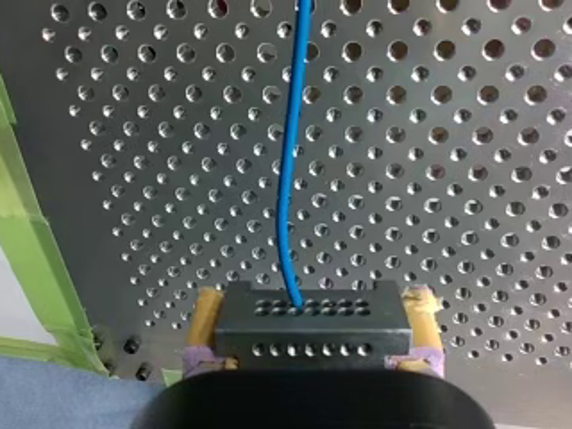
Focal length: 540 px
What's the distance to pixel (220, 267) from the camera position?
Answer: 337 millimetres
How much is the distance from pixel (367, 151) to pixel (560, 315)?
Answer: 148 millimetres
distance from camera to pixel (88, 386)?
Answer: 472 millimetres
Roughly how far is pixel (88, 386) from pixel (190, 292) in the actual scene?
Answer: 186 millimetres
What's the distance to pixel (195, 222) from the camera position?
Answer: 322 millimetres
State how much farther from the camera pixel (560, 315) is than pixel (537, 134).
Answer: 53 millimetres
